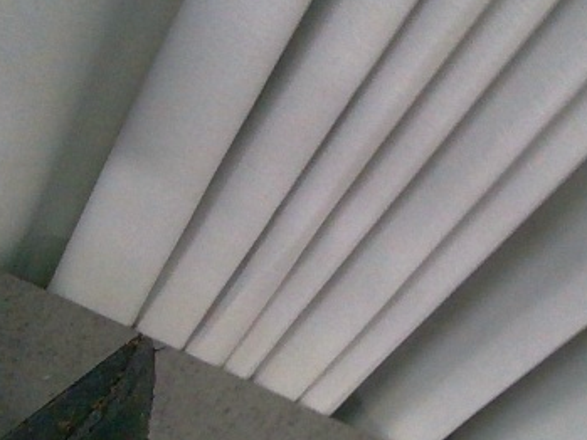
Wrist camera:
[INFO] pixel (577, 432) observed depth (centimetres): 45
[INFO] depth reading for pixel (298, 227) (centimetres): 37
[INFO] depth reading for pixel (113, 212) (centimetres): 39
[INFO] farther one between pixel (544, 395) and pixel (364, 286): pixel (544, 395)
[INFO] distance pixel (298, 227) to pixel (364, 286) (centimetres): 6
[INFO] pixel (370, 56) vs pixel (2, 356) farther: pixel (2, 356)
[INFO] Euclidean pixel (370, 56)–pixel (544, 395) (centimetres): 29
